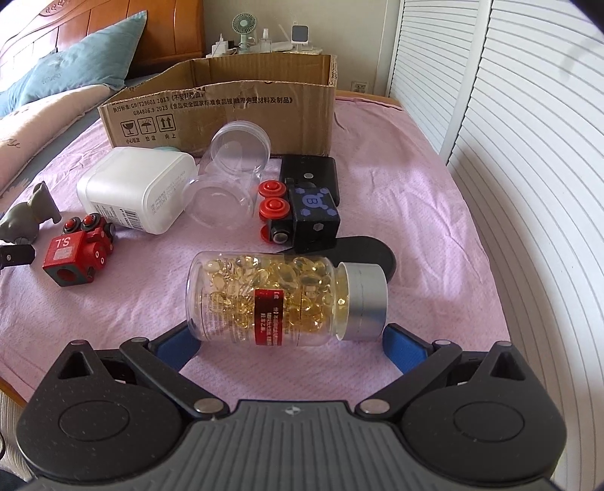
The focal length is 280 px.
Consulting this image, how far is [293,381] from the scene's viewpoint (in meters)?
0.134

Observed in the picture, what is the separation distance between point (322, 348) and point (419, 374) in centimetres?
8.3

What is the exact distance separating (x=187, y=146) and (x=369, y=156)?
19.1 cm

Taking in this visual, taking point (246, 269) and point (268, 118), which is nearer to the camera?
point (246, 269)

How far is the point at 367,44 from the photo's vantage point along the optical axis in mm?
992

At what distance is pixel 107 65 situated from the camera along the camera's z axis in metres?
0.703

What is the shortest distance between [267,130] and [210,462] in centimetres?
25.6

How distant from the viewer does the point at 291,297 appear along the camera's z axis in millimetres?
125

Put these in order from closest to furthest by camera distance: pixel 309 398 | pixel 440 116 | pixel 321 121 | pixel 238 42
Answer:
pixel 309 398 → pixel 321 121 → pixel 440 116 → pixel 238 42

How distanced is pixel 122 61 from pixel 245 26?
1.671ft

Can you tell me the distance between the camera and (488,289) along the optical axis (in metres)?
0.168

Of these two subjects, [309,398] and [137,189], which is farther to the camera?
[137,189]

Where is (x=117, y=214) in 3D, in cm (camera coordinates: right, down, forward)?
(-12.3, -3.2, 17.0)

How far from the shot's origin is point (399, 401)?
57 mm

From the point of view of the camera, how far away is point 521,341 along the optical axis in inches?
12.18

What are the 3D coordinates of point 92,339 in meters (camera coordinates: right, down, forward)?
(-0.127, 0.051, 0.141)

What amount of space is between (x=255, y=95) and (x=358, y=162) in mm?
122

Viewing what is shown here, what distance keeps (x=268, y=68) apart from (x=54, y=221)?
39.0 centimetres

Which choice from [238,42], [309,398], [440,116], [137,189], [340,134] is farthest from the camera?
[238,42]

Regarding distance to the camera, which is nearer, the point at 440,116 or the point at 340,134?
the point at 340,134

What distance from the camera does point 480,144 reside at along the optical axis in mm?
433

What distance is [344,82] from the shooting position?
3.806ft

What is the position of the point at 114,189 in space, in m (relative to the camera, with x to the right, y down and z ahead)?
(-0.121, -0.048, 0.160)
